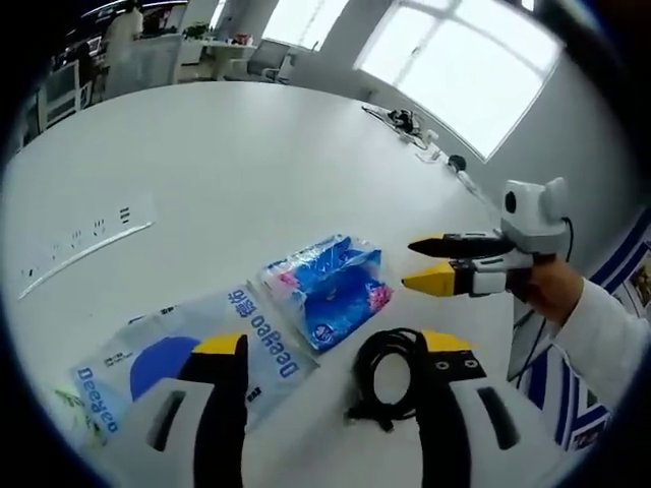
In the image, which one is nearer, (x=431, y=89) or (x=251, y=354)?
(x=251, y=354)

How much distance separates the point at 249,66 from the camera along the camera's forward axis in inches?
71.68

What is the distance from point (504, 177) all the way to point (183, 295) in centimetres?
210.2

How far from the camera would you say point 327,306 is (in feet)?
0.701

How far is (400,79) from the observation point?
1.628 m

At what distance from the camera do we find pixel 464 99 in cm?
132.9

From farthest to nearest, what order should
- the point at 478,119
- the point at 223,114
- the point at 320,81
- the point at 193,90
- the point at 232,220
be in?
1. the point at 320,81
2. the point at 478,119
3. the point at 193,90
4. the point at 223,114
5. the point at 232,220

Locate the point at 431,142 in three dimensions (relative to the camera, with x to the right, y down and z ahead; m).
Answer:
(0.699, -0.692, 1.272)

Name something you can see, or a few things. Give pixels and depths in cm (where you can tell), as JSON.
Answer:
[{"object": "flat blue-and-white plastic bag", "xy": [180, 359], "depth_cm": 11.7}, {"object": "blue tissue pack", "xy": [331, 290], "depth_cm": 21.4}, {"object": "white socket panel", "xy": [86, 240]}, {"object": "white table", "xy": [255, 153], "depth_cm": 34.1}, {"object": "coiled black cable", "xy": [392, 376]}]

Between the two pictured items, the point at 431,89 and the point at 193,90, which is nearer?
the point at 193,90

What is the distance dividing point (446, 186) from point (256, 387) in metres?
0.845

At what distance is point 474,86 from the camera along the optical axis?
3.949ft

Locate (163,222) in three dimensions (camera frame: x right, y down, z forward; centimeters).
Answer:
(-19.7, -2.3, 19.3)

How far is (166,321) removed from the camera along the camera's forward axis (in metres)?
0.129

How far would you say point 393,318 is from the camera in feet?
0.834

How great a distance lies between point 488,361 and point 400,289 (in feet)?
0.834

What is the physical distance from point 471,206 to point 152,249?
3.268 feet

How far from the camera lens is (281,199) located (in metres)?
0.298
